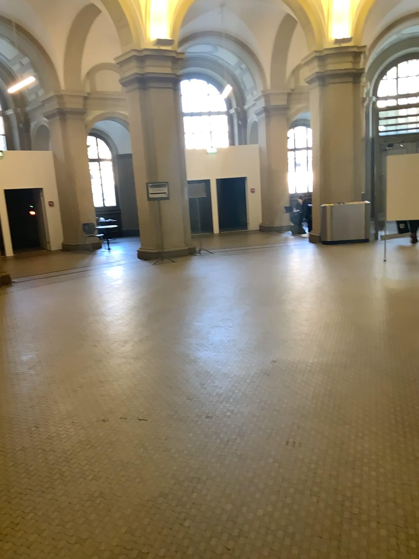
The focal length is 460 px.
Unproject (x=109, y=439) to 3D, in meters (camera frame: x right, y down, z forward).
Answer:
(-0.63, 1.05, 2.94)

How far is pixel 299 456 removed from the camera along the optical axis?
2645mm

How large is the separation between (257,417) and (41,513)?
4.73 ft

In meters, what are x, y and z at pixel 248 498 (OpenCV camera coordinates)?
(0.20, 1.13, 2.32)

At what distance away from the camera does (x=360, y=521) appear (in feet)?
6.92

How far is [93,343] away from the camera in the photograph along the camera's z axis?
4.88m

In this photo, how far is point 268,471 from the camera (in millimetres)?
2521

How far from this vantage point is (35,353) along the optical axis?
462cm

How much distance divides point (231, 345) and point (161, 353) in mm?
693

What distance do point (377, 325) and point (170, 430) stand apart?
108 inches

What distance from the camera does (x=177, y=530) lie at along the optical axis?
2137 mm

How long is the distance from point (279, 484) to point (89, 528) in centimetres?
96

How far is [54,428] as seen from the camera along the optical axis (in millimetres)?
3133

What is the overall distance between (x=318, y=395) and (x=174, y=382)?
1.15 m

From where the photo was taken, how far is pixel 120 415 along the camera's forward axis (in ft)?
10.7

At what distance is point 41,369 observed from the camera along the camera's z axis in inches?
166

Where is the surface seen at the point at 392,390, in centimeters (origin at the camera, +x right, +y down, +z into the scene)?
(134, 85, 337)
